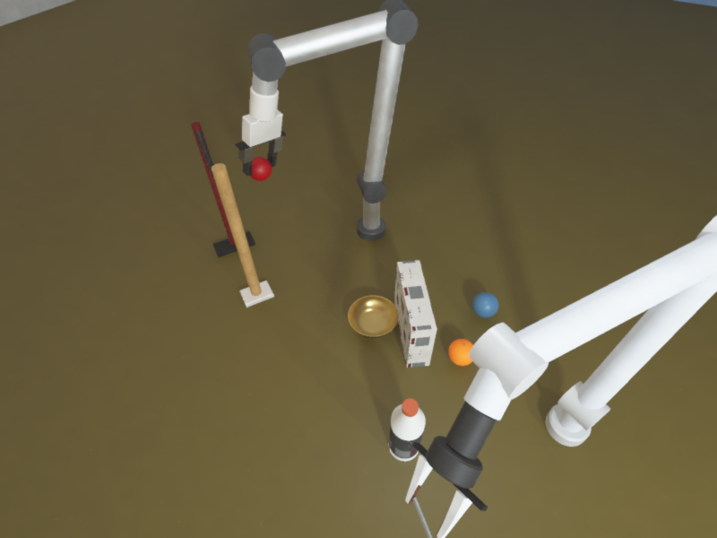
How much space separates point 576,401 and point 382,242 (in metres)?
0.700

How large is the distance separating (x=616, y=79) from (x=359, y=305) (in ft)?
5.812

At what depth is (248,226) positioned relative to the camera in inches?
55.99

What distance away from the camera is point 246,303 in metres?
1.196

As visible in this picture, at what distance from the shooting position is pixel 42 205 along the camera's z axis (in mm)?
1508

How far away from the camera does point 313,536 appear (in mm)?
841

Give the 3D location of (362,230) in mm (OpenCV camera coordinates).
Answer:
(12, -117, 1349)

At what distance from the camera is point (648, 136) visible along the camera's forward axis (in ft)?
5.666

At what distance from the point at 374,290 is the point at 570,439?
591 millimetres

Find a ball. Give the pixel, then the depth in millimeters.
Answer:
(261, 169), 1097 millimeters

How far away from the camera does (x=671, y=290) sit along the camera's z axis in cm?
57.0

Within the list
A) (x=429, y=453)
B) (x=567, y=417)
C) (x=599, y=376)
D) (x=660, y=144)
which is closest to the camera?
(x=429, y=453)

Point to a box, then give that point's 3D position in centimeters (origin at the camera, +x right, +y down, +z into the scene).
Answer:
(414, 314), at (12.5, 10.1, 98.4)

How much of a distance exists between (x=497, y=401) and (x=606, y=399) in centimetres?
42.5

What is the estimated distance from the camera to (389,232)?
1392 mm

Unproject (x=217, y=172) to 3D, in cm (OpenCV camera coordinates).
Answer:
(-29.0, -19.8, 90.5)

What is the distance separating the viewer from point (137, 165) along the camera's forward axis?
1656 millimetres

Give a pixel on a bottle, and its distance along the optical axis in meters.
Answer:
(406, 429), 0.823 meters

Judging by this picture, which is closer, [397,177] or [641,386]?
[641,386]

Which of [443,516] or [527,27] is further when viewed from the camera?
[527,27]
